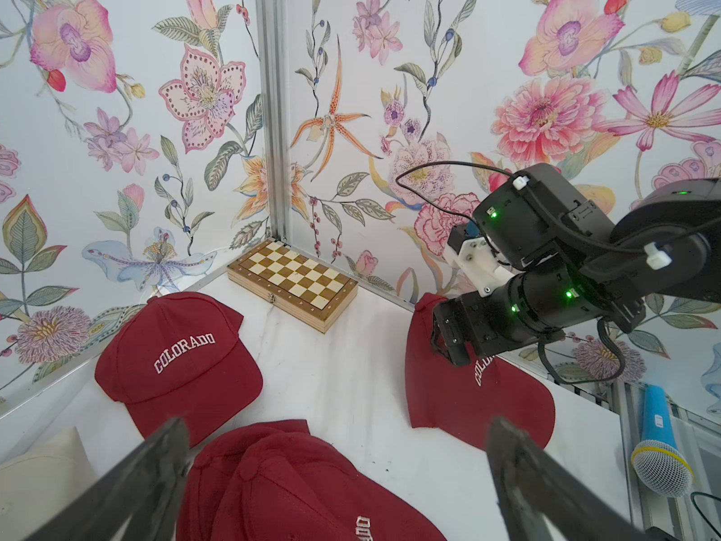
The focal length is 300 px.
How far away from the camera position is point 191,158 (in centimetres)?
52.6

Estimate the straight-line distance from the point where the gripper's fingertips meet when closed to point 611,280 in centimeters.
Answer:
22.1

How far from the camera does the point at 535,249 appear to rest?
0.260 meters

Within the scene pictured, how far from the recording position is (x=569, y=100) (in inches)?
16.11

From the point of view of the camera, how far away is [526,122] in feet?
1.452

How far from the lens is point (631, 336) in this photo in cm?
50.6

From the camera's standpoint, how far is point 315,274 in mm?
603

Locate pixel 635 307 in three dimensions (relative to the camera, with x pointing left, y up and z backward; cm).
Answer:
(-18.2, -2.3, -21.7)

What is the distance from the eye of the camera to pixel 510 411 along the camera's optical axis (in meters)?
0.434

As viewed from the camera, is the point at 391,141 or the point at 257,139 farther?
the point at 257,139

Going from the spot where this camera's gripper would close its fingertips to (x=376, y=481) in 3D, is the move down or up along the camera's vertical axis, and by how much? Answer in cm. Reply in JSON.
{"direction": "down", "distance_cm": 18.9}

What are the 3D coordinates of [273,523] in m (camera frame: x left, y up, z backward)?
(0.070, -0.188, -0.241)

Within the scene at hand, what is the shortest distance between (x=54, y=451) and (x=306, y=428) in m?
0.256

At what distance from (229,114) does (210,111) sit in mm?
41

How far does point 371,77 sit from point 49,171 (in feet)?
1.598

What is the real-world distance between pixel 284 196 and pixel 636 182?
628 millimetres

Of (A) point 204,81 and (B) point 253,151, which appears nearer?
(A) point 204,81

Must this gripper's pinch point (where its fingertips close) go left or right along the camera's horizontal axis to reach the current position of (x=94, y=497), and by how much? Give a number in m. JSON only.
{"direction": "left", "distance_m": 0.050}

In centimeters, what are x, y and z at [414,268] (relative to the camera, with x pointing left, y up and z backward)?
(-11.0, 0.6, -64.6)

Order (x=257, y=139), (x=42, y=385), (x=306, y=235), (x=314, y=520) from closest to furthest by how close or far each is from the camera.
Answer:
1. (x=314, y=520)
2. (x=42, y=385)
3. (x=257, y=139)
4. (x=306, y=235)

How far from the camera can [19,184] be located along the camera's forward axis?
346mm

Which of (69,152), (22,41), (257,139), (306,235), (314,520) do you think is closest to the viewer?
(314,520)

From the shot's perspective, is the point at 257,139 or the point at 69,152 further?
the point at 257,139

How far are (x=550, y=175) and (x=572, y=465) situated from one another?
374 mm

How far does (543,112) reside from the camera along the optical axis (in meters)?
0.428

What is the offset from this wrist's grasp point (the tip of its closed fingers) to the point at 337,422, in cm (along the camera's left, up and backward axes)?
(2.7, -14.7, -32.5)

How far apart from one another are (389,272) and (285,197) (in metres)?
0.304
